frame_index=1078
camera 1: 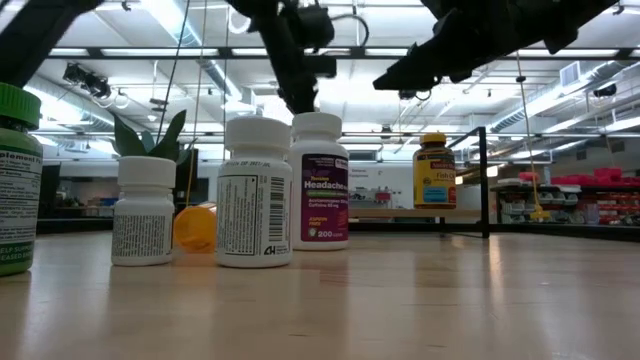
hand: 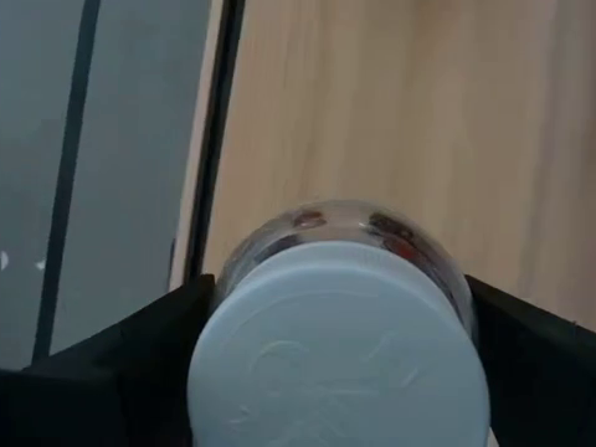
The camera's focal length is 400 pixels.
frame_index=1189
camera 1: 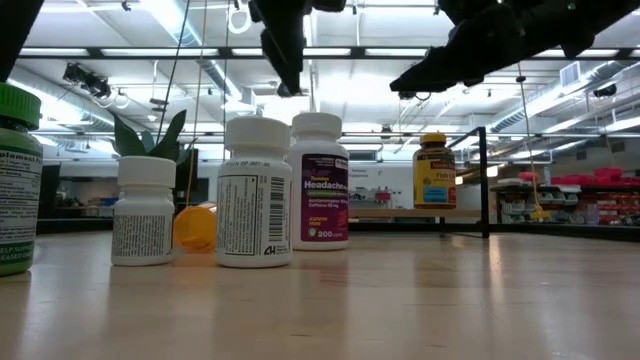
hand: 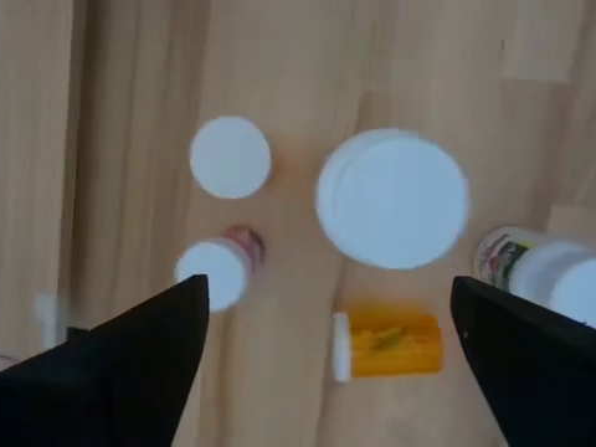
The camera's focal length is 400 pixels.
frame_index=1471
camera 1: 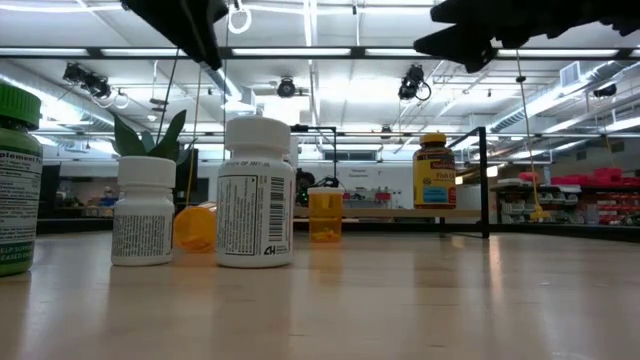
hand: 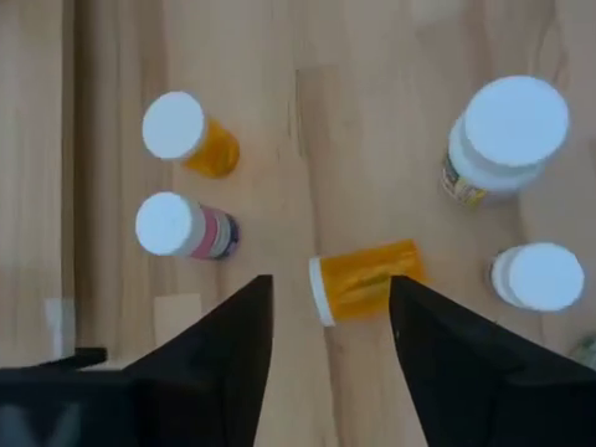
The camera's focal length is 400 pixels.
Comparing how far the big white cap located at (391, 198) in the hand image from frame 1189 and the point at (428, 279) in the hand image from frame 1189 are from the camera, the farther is the point at (428, 279) in the hand image from frame 1189.
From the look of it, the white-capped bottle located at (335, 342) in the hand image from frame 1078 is 7.1 cm from the camera.
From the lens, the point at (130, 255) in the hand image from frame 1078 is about 126.5 cm away.
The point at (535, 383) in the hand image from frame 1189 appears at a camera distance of 7.5 cm.
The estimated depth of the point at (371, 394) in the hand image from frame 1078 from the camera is 7.1 cm.
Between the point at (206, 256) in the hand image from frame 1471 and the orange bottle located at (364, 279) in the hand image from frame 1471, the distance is 11.0 cm.
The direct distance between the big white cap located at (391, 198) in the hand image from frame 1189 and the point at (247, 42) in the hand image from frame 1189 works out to 18.0 cm.
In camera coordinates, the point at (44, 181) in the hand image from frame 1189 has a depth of 25.1 cm.
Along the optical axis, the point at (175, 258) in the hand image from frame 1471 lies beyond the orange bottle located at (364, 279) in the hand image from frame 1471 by 7.2 cm.
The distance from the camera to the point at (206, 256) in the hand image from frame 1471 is 28.2 cm.
